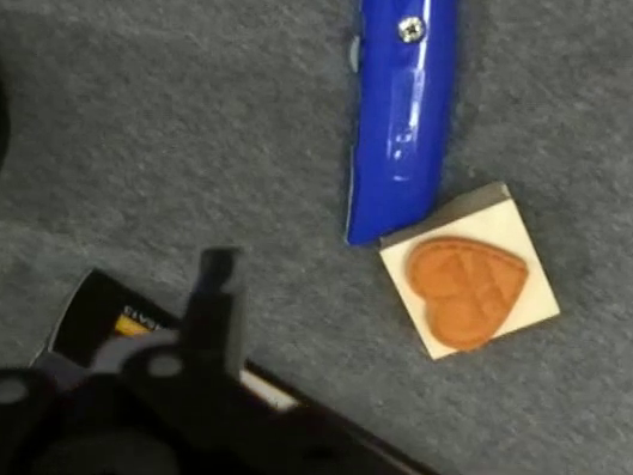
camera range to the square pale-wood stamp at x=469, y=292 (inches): 12.8
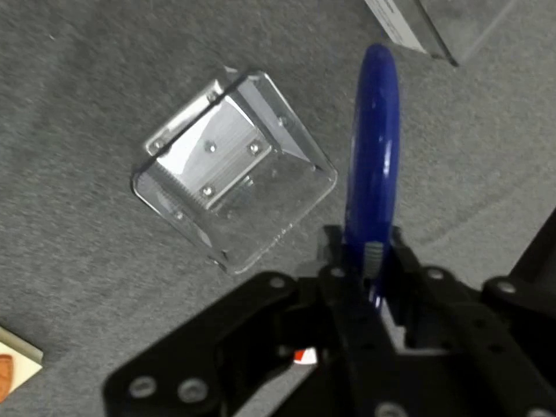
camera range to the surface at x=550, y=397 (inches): 2.8
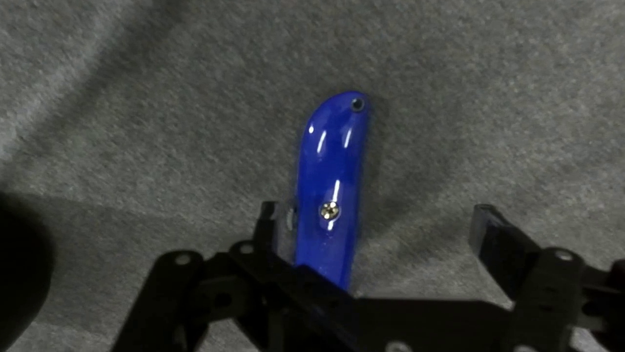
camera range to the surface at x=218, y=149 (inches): 7.1
